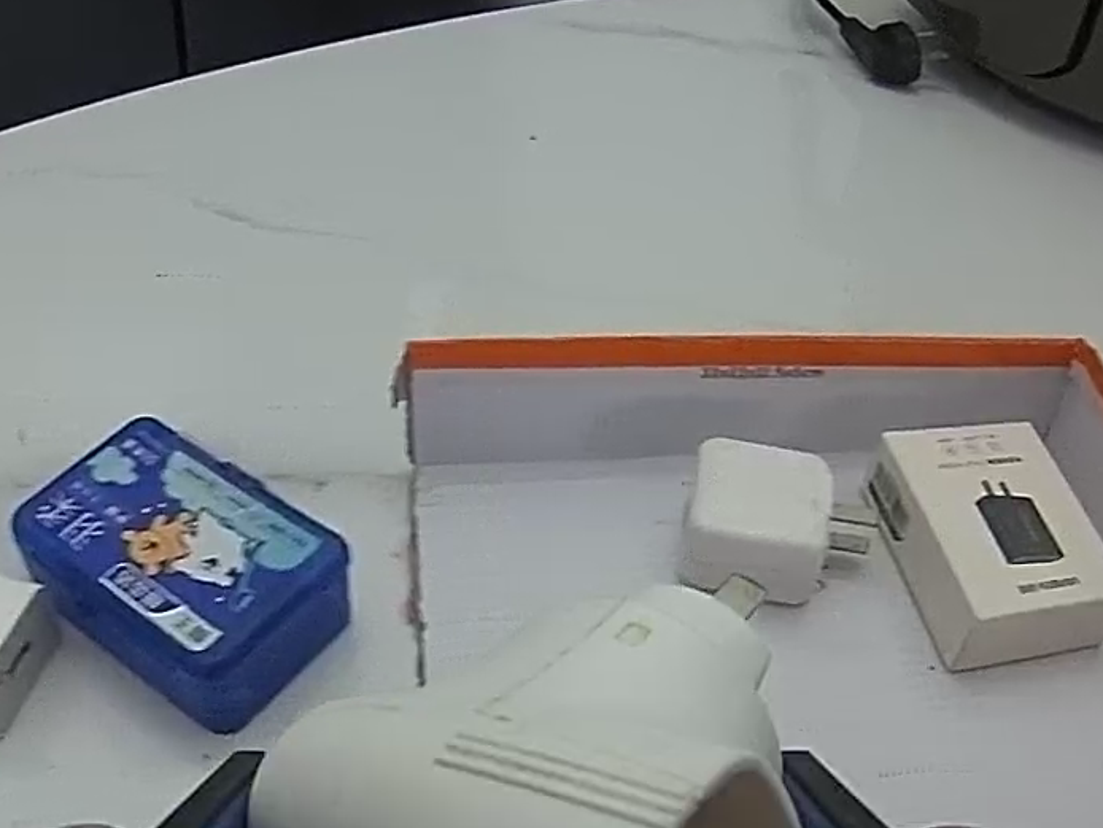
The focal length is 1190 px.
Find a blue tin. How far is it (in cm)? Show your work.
Position in the image: (180, 569)
Edge pixels: (111, 656), (253, 479)
Span in pixels = √((253 - 111)² + (656 - 479)²) = 227 px
True span ≈ 6.3 cm
Distance = focal length × true span / span in pixels = 1190 × 6.3 / 227 = 33.0 cm
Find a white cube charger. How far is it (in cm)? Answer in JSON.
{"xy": [750, 520], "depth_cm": 33.0}
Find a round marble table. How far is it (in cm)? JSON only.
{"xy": [530, 156], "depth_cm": 52.1}
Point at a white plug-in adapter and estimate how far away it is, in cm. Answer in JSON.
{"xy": [530, 824], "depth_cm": 10.4}
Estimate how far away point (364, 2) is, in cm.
138.5
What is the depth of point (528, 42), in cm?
60.4
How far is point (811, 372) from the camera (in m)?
0.365
